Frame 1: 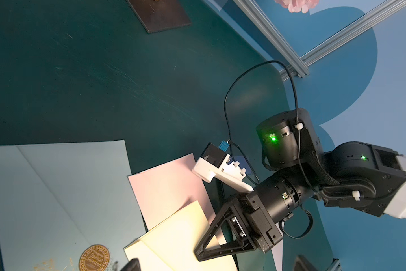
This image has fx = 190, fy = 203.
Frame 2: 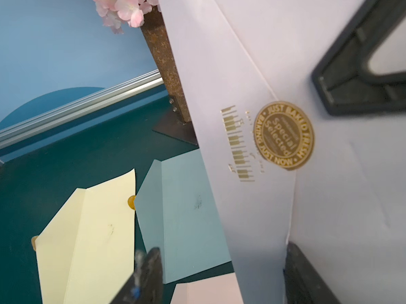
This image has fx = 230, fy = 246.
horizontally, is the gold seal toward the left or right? right
